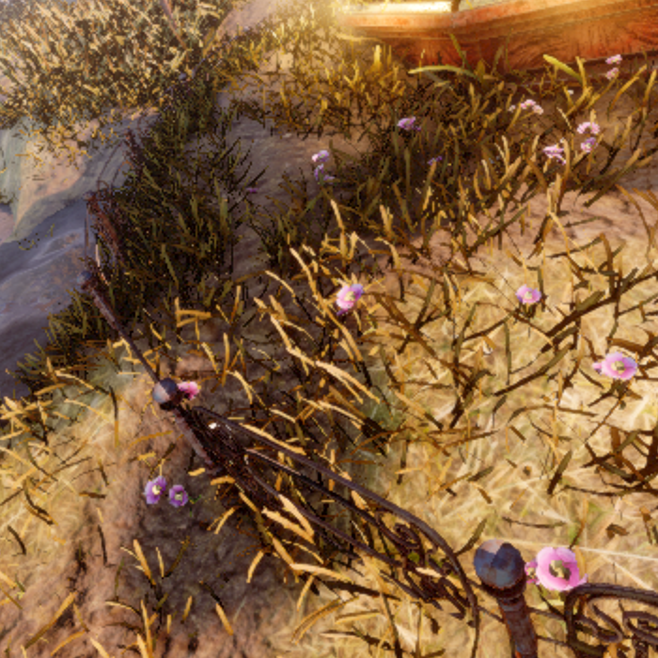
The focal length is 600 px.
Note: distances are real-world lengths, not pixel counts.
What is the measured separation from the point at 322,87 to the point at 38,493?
5693mm

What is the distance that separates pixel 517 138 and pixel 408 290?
8.07 feet

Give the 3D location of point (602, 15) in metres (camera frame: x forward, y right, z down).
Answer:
(5.51, 2.46, -2.87)

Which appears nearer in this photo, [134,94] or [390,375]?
[390,375]

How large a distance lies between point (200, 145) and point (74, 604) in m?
5.62

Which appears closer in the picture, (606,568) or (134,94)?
(606,568)

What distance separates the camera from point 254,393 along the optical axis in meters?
4.33

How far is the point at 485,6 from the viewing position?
212 inches

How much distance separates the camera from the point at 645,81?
530 centimetres

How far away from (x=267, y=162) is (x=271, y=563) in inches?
182

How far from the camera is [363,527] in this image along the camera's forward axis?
3157 millimetres

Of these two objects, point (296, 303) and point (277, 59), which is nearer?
point (296, 303)

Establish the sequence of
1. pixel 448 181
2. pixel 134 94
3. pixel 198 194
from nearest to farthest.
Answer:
pixel 448 181, pixel 198 194, pixel 134 94

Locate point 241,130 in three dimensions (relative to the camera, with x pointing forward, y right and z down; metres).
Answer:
(7.63, -1.17, -2.64)

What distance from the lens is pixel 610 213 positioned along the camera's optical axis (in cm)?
427

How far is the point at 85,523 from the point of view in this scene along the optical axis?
14.8ft

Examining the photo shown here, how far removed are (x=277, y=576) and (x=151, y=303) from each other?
2477 mm

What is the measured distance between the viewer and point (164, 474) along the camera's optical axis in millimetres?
4550

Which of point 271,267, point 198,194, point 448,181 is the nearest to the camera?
point 448,181

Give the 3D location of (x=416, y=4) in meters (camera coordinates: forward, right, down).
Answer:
(5.98, 0.88, -3.35)

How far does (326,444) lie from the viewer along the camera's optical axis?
11.9 feet

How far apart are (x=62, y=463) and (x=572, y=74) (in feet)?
18.1

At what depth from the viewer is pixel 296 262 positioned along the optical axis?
453cm
